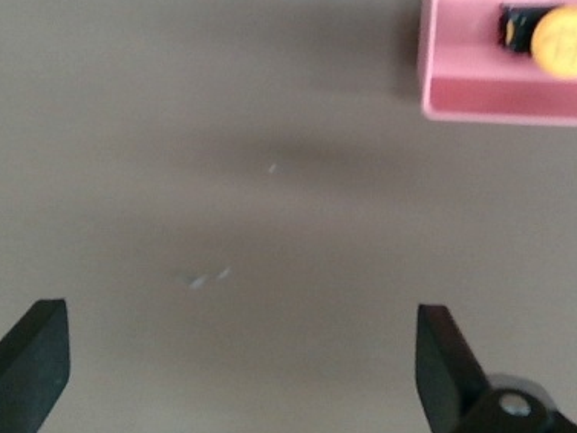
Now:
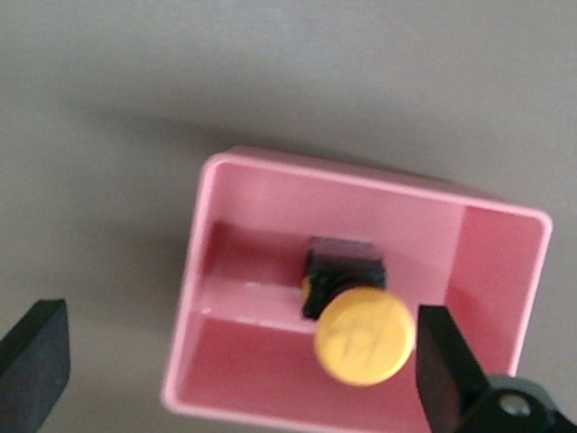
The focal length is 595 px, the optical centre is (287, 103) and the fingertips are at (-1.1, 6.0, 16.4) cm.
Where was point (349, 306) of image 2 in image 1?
[555, 19]
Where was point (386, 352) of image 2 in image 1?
out of view
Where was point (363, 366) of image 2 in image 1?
[571, 62]
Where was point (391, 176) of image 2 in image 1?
out of view
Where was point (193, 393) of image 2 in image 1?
[443, 108]
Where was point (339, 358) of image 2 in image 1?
[552, 59]
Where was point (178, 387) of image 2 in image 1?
[434, 102]
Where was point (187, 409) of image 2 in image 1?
[443, 114]
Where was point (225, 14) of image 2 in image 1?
out of view
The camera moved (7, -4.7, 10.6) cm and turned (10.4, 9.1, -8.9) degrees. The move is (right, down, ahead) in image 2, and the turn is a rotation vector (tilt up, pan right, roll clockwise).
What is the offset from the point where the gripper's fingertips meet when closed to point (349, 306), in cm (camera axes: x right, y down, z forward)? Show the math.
Same point in image 1: (555, 19)
Lens distortion: small
Corrected for the turn = (555, 19) rotated by (-10.4, -9.1, 8.9) degrees = (448, 162)
Disparity in y = 162 - 306 = -144 px
Pixels from centre = 162 - 103 = 59 px
Depth = (focal length · move down - pixels from centre · move ahead) / disparity = (595 · (-4.7) - 59 · 10.6) / (-144) = (-2796.5 - 625.4) / (-144) = -3421.9 / (-144) = 23.8 cm
Right of the camera = (x - centre x) · depth / focal length = (349 - 287) · 23.8 / 595 = 2.5 cm
Down from the camera = (y - centre y) · depth / focal length = (306 - 103) · 23.8 / 595 = 8.1 cm
Offset = (right, down, depth) - fingertips = (2.5, 8.1, 23.8) - (-1.1, 6.0, 16.4) = (3.6, 2.1, 7.4) cm
Between the fingers? no
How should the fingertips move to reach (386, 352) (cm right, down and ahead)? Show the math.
Same point in image 1: out of view, so can't triangulate
Depth by eye ≈ 23.3 cm
Right of the camera ≈ 3.9 cm
Down from the camera ≈ 9.9 cm
Offset = (right, down, depth) - fingertips = (3.9, 9.9, 23.3) - (-1.1, 6.0, 16.4) = (5.0, 3.9, 6.9) cm
Between the fingers? no
